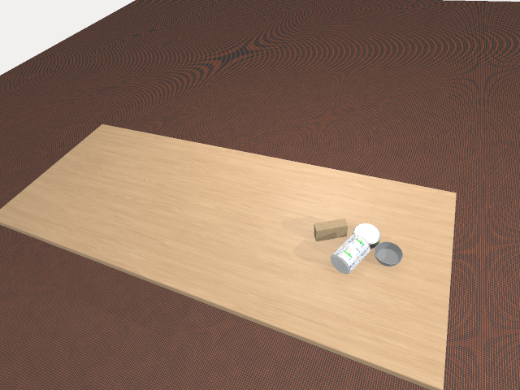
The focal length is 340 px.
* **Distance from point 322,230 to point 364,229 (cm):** 14 centimeters
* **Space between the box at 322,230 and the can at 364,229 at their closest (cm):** 2 centimeters
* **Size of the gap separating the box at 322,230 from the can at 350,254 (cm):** 3 centimeters
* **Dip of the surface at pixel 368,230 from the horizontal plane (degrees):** 0°
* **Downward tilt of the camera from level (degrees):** 46°
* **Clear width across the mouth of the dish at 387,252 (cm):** 8 centimeters
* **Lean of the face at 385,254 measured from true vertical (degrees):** 90°
